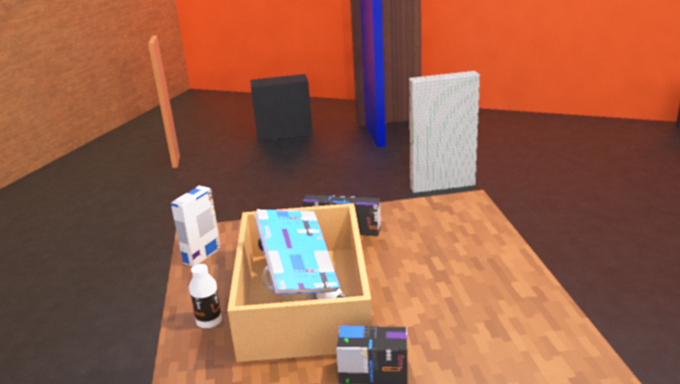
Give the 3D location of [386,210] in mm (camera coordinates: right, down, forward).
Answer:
(125, 50, 1711)

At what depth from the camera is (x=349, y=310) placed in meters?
1.166

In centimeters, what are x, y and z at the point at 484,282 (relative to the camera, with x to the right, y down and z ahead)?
(31.2, 19.7, 139.0)

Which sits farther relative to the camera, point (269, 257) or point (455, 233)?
point (455, 233)

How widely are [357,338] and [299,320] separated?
116 millimetres

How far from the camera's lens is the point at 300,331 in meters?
1.180

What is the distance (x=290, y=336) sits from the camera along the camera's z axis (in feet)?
3.884

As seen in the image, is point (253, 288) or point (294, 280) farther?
point (253, 288)

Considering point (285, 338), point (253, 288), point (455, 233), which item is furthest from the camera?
point (455, 233)

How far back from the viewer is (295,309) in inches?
45.58

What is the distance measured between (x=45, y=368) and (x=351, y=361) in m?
1.696

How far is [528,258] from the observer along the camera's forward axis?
4.815ft

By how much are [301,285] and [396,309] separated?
21.9 centimetres

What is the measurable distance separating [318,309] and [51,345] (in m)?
1.733

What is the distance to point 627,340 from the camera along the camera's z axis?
2311 mm

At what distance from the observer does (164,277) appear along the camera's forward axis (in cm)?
284.5

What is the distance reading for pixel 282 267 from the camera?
124.5 cm

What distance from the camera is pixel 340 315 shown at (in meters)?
1.170

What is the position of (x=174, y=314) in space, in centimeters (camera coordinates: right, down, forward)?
(-35.3, 26.1, 134.9)

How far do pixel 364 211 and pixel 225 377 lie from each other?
1.858 feet

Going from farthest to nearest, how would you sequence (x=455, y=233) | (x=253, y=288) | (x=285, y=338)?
(x=455, y=233) > (x=253, y=288) > (x=285, y=338)

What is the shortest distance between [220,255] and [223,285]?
0.136 meters
